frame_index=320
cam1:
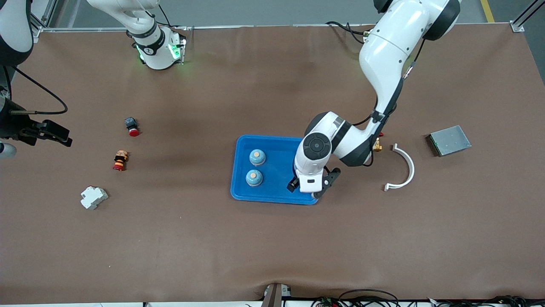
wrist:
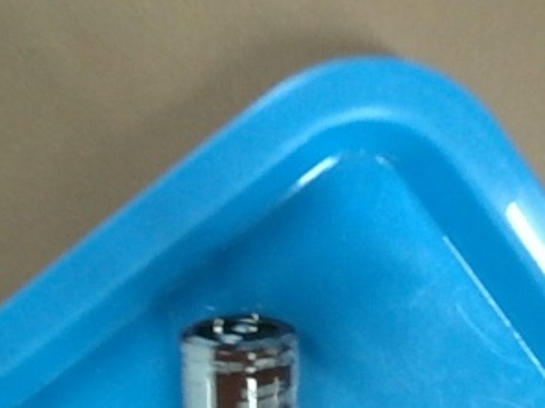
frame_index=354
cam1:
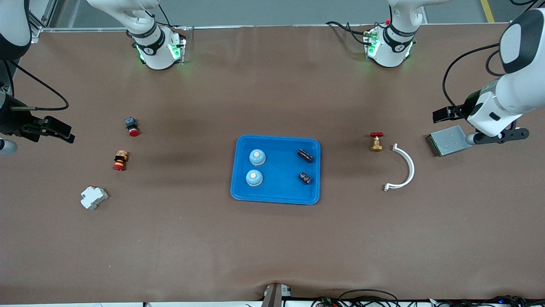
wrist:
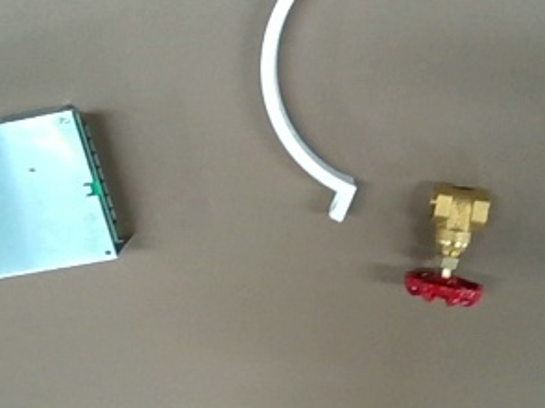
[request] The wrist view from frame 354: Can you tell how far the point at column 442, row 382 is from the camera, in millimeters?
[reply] I'd estimate 518 mm.
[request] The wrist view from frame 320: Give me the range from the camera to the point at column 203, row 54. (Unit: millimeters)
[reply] 194 mm or so.
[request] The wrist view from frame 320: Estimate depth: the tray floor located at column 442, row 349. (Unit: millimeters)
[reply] 198 mm from the camera.
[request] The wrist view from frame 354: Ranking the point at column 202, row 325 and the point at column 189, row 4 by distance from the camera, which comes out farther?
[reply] The point at column 202, row 325.
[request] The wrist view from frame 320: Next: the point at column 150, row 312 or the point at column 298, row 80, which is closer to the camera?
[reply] The point at column 298, row 80 sits closer.
